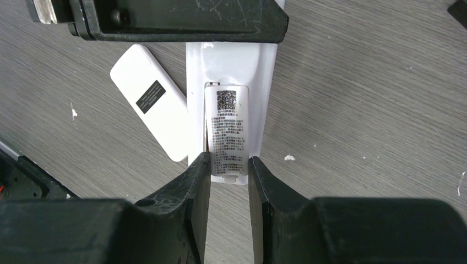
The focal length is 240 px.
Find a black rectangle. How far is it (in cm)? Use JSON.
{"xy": [155, 93], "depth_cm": 25.6}
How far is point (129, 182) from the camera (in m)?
0.29
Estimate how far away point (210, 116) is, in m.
0.14
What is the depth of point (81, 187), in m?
0.32
